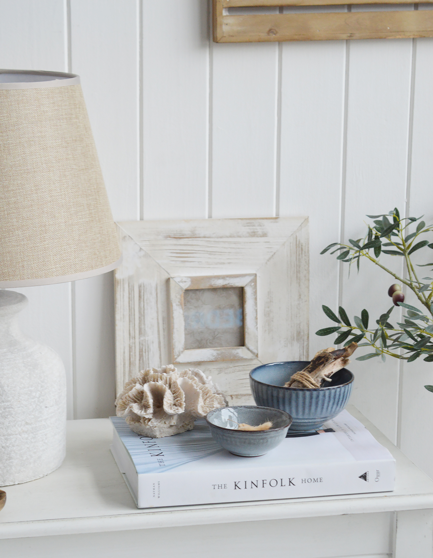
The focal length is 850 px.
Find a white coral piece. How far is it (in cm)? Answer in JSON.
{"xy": [167, 400], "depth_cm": 97.9}
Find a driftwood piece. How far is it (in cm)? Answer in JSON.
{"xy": [322, 367], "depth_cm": 102.9}
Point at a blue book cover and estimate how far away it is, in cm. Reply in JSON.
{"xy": [252, 475], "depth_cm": 92.4}
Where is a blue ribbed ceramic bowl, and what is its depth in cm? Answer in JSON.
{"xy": [300, 398], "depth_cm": 98.9}
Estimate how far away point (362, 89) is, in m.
1.16
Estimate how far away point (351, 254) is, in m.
1.19
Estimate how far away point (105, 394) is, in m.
1.18
